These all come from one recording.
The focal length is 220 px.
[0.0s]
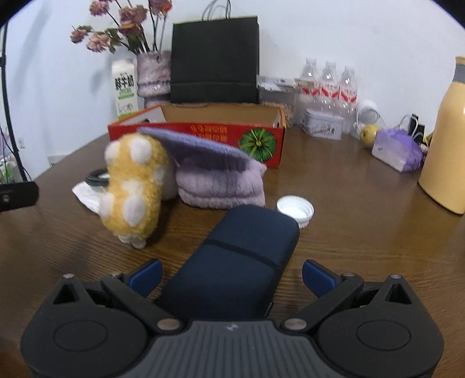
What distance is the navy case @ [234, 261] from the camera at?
159mm.

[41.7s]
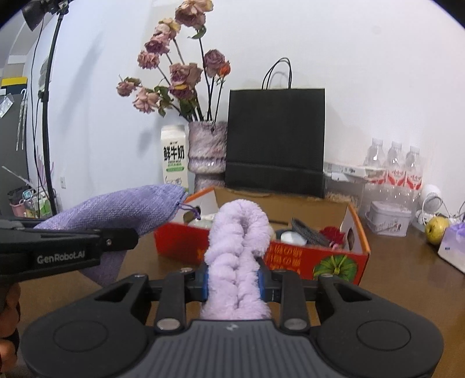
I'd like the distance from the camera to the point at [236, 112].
530mm.

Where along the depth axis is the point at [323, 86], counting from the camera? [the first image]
527mm.

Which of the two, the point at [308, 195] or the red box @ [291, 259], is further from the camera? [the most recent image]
The point at [308, 195].

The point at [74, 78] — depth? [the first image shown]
658mm.

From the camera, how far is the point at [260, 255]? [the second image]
129mm.

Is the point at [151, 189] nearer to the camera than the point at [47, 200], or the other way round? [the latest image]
The point at [151, 189].

